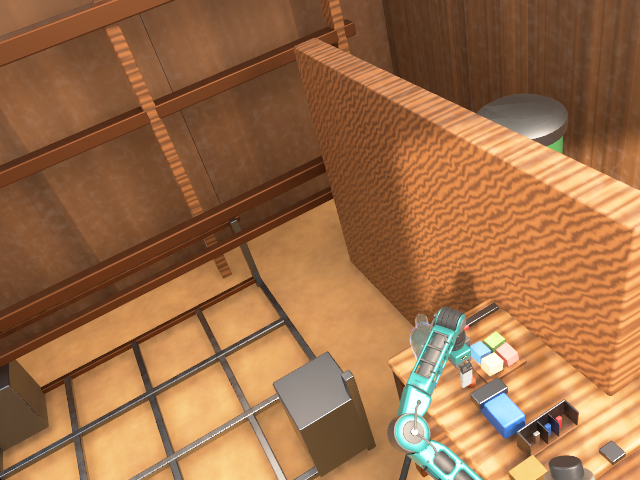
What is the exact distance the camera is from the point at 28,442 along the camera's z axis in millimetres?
3124

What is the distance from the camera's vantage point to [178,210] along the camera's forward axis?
3.883m

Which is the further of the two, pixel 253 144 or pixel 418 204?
pixel 253 144

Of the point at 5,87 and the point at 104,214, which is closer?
the point at 5,87

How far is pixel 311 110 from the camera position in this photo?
2.942 meters

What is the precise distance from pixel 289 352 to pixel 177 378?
63.5 centimetres

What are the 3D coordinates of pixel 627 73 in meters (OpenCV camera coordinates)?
(1.293, -0.700, 2.360)

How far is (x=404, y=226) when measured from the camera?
2547 mm

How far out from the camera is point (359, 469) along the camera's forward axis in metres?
2.555

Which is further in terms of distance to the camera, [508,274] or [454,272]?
[454,272]

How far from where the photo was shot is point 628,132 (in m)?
2.497

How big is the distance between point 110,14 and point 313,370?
1.918m

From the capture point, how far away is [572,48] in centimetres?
255.7

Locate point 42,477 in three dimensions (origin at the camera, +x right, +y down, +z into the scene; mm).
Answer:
(-1446, 1238, 2925)

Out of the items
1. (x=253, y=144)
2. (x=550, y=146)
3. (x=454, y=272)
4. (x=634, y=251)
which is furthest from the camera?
(x=253, y=144)

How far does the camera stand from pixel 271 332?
333.3cm

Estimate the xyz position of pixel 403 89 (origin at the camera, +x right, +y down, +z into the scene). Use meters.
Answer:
(0.316, -0.569, 2.123)

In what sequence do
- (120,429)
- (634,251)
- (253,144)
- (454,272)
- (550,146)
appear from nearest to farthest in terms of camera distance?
(634,251), (550,146), (454,272), (120,429), (253,144)

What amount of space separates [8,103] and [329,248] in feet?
6.825

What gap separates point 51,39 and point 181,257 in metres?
1.833

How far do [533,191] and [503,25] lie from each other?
165.9 cm

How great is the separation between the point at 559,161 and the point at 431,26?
85.64 inches

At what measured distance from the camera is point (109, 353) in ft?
11.164
